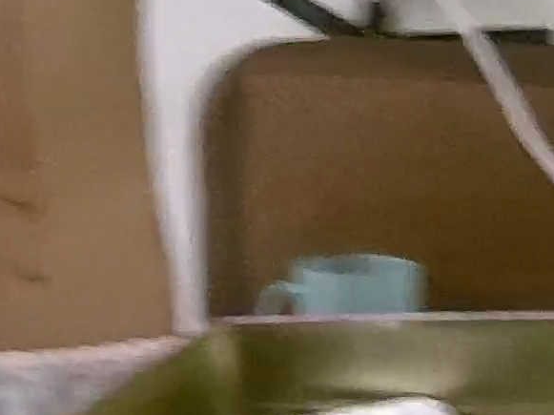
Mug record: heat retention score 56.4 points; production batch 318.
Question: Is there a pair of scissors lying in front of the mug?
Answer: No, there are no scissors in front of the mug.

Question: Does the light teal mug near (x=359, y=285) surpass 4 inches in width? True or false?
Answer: False.

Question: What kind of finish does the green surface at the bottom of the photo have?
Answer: Smooth and slightly shiny

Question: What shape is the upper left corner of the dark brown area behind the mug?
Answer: Rounded

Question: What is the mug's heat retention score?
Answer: 56.4 points

